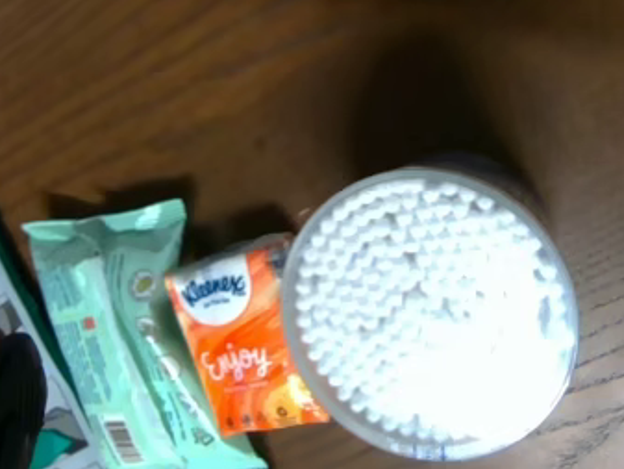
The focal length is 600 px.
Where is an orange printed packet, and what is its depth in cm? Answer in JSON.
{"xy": [224, 290], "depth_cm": 23.8}
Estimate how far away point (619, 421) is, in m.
0.23
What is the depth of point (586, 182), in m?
0.22
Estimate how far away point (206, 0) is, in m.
0.26
